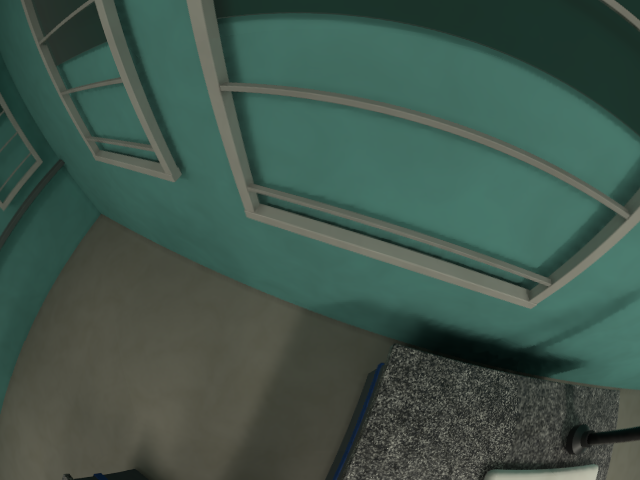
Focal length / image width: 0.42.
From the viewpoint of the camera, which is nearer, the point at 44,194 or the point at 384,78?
the point at 384,78

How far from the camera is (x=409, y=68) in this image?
499 millimetres

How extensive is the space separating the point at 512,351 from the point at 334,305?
1374 millimetres

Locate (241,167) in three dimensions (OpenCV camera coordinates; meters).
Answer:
(-0.273, -0.253, 0.888)

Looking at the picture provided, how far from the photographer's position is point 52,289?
2193 millimetres

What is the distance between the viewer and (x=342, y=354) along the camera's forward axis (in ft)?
6.478

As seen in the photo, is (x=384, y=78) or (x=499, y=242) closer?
(x=384, y=78)

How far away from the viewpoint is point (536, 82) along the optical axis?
1.236 feet

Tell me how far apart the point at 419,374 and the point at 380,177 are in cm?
88.2

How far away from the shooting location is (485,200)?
2.286 ft

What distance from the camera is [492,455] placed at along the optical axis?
2.582 ft

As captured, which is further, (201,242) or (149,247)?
(149,247)

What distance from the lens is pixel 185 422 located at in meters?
1.619

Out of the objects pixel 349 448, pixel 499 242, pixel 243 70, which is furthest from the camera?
pixel 349 448

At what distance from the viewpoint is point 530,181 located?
0.571 m

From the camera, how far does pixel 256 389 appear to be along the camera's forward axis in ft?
5.955

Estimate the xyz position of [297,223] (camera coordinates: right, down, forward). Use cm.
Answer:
(-8.8, -6.5, 105.5)

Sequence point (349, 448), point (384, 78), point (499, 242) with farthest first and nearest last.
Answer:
1. point (349, 448)
2. point (499, 242)
3. point (384, 78)

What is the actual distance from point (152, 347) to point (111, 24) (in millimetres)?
2367

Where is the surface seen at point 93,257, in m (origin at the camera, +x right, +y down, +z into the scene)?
(-2.761, 0.213, 2.464)

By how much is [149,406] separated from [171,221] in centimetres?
159.5

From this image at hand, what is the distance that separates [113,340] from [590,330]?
12.228 feet

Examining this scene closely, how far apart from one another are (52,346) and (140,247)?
1717 millimetres
